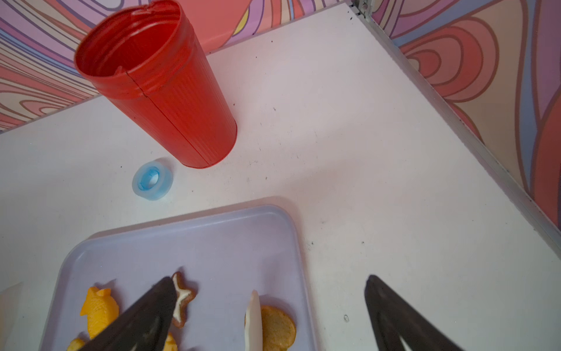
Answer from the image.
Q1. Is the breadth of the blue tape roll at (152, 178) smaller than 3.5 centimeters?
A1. No

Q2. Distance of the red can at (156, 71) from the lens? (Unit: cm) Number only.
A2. 17.1

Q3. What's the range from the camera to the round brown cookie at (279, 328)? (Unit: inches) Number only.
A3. 7.7

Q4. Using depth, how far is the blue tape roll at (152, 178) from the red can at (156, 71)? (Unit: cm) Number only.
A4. 17.7

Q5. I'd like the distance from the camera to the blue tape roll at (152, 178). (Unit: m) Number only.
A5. 0.301

